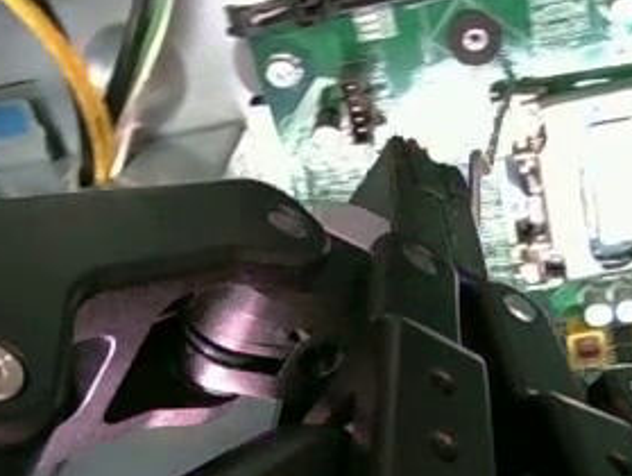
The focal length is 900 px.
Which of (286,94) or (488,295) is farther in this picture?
(286,94)

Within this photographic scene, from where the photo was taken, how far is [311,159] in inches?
8.53

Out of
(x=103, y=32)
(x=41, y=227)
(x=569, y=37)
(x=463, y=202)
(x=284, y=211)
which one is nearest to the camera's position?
(x=41, y=227)

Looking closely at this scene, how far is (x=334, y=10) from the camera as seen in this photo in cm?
19.4

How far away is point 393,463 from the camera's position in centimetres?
7.8

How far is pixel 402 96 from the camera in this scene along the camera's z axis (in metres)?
0.206

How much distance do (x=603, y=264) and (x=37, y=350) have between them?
0.544ft

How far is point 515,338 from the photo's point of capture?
119mm

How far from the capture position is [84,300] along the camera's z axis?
8.8cm

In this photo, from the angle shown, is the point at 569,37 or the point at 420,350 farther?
the point at 569,37

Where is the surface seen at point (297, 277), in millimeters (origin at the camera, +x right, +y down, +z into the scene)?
(-2, 5, 110)

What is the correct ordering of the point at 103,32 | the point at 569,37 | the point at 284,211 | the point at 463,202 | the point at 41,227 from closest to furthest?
the point at 41,227 < the point at 284,211 < the point at 463,202 < the point at 569,37 < the point at 103,32

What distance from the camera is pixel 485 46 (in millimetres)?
197

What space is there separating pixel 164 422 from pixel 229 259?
21 millimetres

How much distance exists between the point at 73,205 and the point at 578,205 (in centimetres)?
14.0

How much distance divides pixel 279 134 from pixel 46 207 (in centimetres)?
12.3

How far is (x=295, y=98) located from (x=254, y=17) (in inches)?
1.06

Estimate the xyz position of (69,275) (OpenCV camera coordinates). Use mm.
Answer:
(-24, 4, 87)

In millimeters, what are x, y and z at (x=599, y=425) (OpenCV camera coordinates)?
(32, 21, 100)

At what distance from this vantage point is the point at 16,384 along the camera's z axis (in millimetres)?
73

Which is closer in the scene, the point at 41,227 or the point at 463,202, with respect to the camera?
the point at 41,227

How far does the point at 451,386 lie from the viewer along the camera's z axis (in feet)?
0.308
